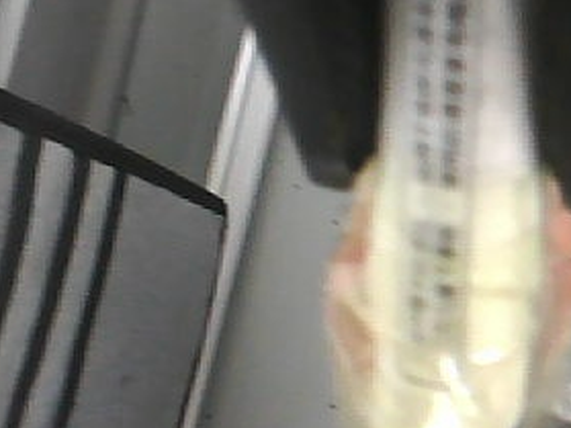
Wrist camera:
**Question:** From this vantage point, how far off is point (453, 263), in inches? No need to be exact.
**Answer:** 3 in

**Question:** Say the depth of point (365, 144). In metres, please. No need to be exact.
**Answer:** 0.09 m

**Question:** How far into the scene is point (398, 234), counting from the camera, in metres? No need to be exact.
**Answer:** 0.08 m

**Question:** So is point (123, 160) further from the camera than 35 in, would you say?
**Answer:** no

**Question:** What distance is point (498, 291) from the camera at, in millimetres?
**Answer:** 86 mm

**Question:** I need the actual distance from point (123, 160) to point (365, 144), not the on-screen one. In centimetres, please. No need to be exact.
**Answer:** 41 cm

